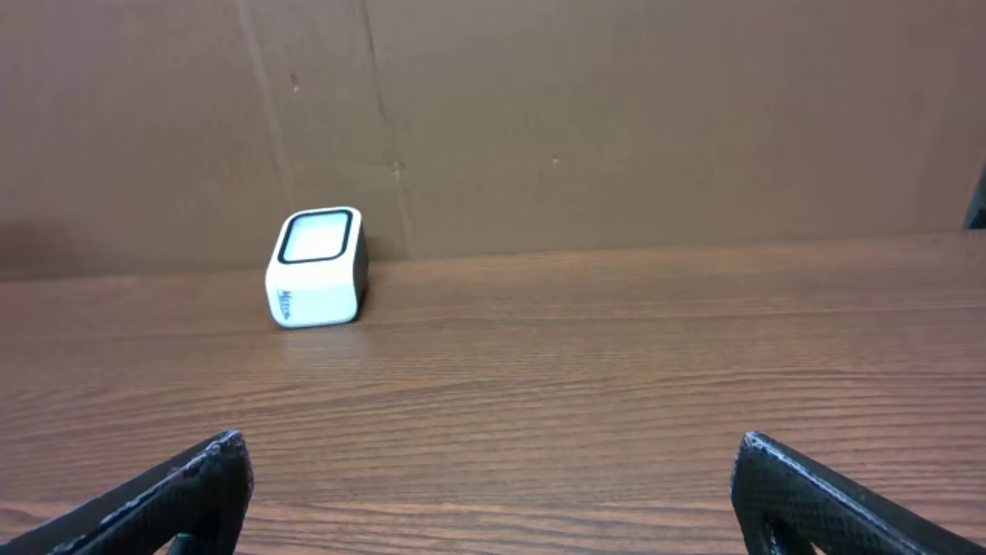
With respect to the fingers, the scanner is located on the left.
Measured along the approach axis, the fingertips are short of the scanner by 15.1 inches.
